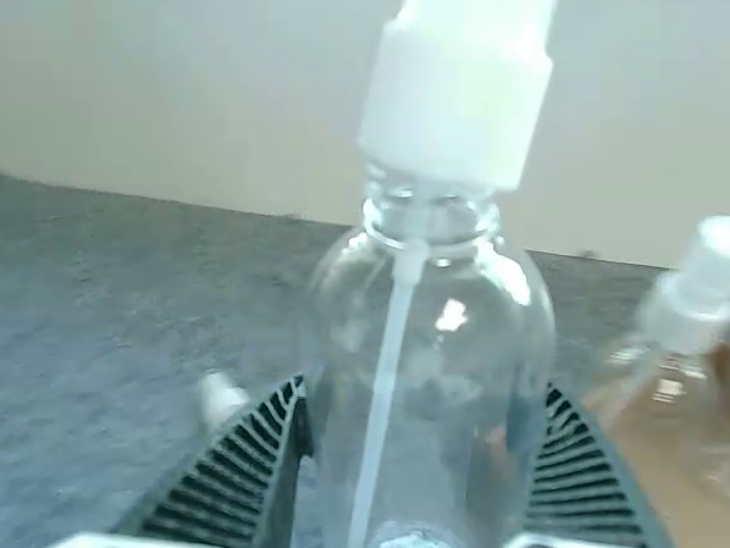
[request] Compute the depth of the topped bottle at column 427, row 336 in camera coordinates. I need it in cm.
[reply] That's 8.7 cm.
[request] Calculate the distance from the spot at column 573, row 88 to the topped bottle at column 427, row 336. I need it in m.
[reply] 0.369 m
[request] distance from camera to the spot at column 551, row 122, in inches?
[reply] Roughly 16.2 in.
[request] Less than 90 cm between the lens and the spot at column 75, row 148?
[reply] Yes.
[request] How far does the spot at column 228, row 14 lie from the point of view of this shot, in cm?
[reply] Estimated at 47.0 cm.
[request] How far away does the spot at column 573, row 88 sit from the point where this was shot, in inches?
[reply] It's about 15.6 in away.
